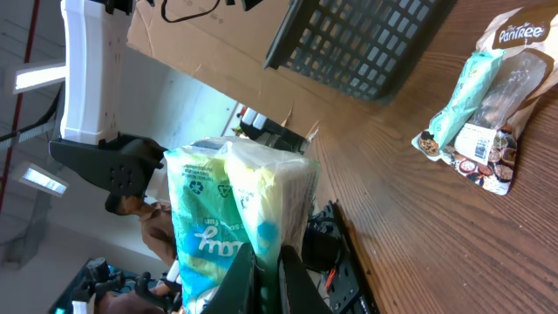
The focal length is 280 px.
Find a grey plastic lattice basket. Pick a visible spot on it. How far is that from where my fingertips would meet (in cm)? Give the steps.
Where the fingertips would meet: pixel (275, 259), depth ≈ 9.5 cm
Grey plastic lattice basket: pixel (351, 43), depth ≈ 55.1 cm
Ahead = object depth − fingertip depth = 55.1 − 9.5 = 45.6 cm
Right of the fingertips ≈ 14.8 cm
Down from the fingertips ≈ -25.5 cm
Total distance = √(ahead² + right² + down²) = √(45.6² + 14.8² + (-25.5)²) = 54.3 cm
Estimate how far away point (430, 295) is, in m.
0.336
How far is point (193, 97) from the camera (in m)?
4.065
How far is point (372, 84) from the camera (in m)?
0.604
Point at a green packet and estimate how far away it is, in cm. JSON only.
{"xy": [481, 68], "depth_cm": 33.6}
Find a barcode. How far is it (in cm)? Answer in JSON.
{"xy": [483, 142], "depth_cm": 32.3}
